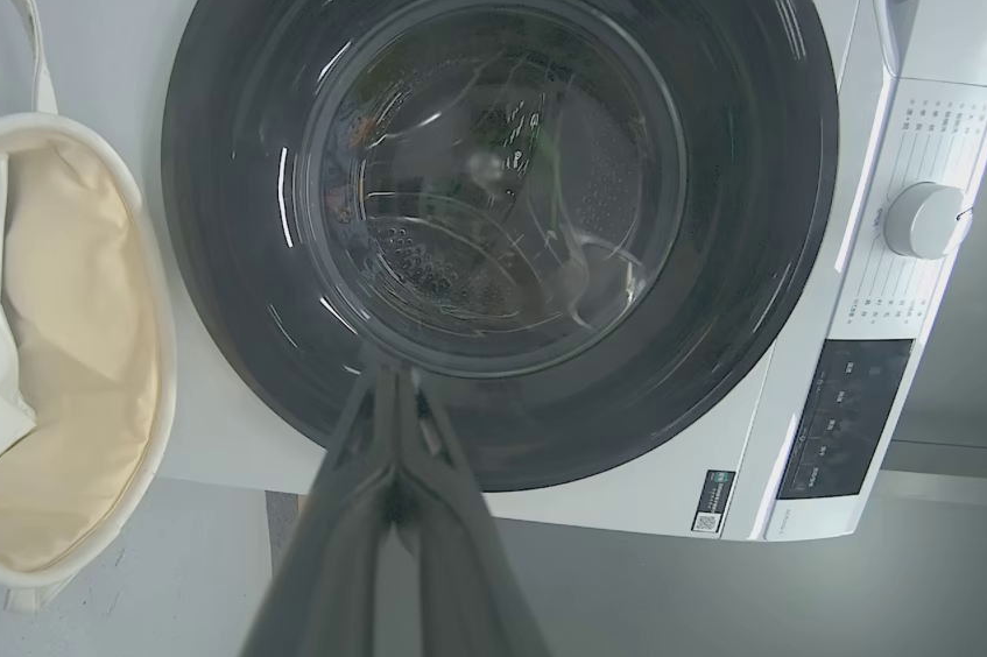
Am I right that the dial is wider than 2 cm? Return JSON.
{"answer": true}
Find the depth of the dark control panel. I need it in cm. Return JSON.
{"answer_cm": 44.0}
Calculate the distance from the dark control panel to the dial. I need it in cm. Return JSON.
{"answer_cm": 15.6}
I'd like the distance from the camera to the dial. I need it in cm. Return JSON.
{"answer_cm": 36.2}
